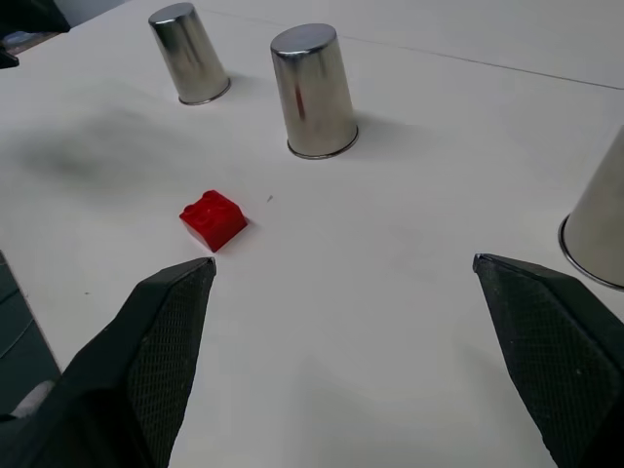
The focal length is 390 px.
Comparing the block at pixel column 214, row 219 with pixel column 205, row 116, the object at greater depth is pixel column 205, row 116.
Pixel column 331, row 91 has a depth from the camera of 262 millimetres.
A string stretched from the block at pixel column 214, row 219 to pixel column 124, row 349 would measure 186 millimetres.
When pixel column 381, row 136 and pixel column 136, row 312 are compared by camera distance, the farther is pixel column 381, row 136.
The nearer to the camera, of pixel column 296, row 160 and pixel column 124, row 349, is pixel column 124, row 349.
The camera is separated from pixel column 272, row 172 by 290 millimetres.
